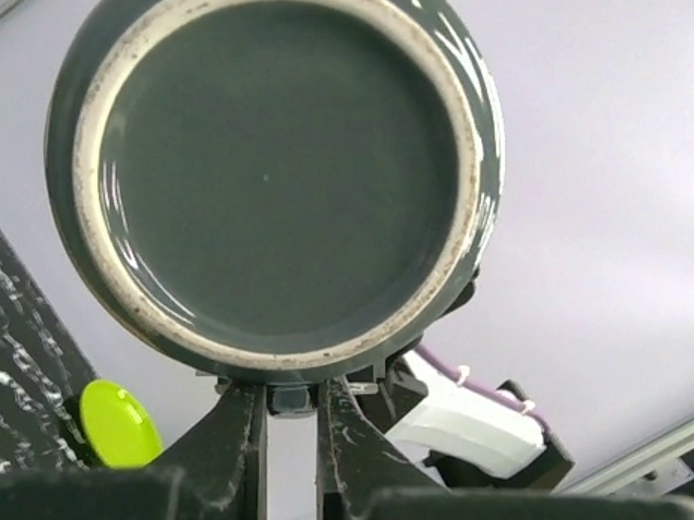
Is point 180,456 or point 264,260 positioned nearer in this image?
point 180,456

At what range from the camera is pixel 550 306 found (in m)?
0.83

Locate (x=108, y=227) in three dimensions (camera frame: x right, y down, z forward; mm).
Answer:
(-45, -6, 107)

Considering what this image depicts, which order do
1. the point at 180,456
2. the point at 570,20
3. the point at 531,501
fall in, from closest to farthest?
the point at 531,501 < the point at 180,456 < the point at 570,20

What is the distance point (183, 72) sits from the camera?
0.342 feet

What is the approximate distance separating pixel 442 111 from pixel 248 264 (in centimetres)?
4.6

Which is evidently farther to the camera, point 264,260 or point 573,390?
point 573,390

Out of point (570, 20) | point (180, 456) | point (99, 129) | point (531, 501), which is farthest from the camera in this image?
point (570, 20)

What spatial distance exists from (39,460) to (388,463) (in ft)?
1.97

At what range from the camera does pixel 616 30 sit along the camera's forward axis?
80.7cm

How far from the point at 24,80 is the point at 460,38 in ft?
2.92

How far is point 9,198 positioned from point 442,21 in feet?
2.91

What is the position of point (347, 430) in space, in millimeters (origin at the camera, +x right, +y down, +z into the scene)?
(0, 29, 97)

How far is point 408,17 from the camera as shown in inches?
4.08

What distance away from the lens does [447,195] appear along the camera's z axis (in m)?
0.11

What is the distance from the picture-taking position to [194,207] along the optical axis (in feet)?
0.36

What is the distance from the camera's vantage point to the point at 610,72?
2.658 feet

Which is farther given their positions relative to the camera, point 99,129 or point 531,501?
point 99,129

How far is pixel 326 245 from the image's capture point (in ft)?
0.37

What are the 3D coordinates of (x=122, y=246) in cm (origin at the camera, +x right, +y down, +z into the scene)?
(-4.3, -0.3, 10.8)

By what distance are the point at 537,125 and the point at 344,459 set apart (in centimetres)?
79.9

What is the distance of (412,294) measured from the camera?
114mm

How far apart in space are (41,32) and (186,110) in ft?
2.86
